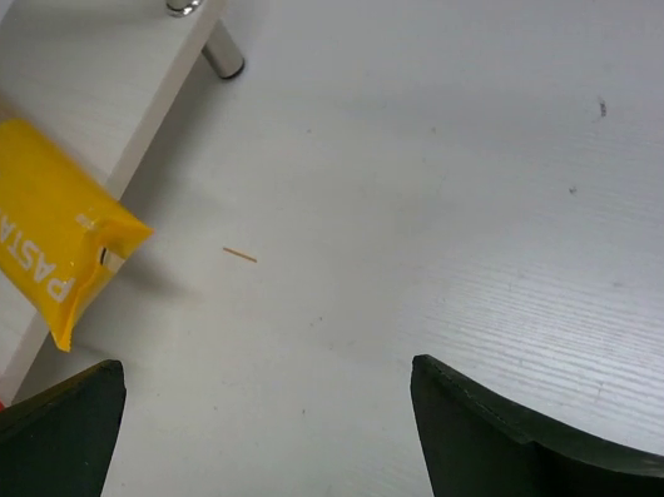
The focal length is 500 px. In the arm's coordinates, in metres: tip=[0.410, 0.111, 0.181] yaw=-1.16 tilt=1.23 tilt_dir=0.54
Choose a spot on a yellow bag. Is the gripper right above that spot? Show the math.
Yellow bag: pixel (30, 224)
Where the gripper would land: (365, 419)
Offset right in the image: about -0.164 m
Offset up in the image: about 0.104 m
Image right, in the arm's axes = (cos(yaw), sin(yaw)) = (cos(-1.16), sin(-1.16)) = (0.399, -0.917)
Image up, in the arm's axes = (-sin(yaw), cos(yaw)) = (0.917, 0.399)
Move = offset right * image right + offset up * image up = -0.164 * (0.399, -0.917) + 0.104 * (0.917, 0.399) = (0.030, 0.192) m
Target = tip + move = (0.410, 0.111) + (0.030, 0.192) = (0.440, 0.303) m
Length of the move = sqrt(0.030^2 + 0.192^2) = 0.194 m
Lined up (within 0.02 m)? 0.194 >= 0.02, so no
